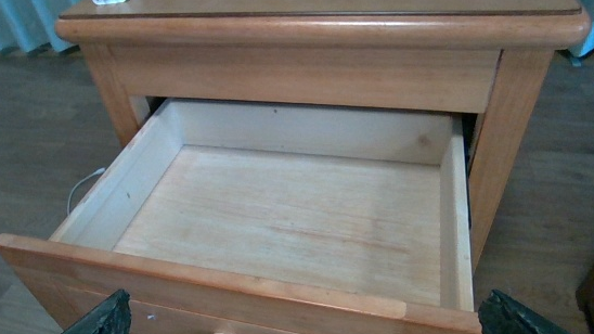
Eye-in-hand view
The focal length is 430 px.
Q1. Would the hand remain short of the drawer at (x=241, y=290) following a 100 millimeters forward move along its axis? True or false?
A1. true

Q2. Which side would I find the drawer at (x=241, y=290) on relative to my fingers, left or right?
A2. Left, no doubt.

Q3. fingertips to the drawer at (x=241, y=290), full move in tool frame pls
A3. Go 23 millimeters to the left, 120 millimeters down and 140 millimeters forward.

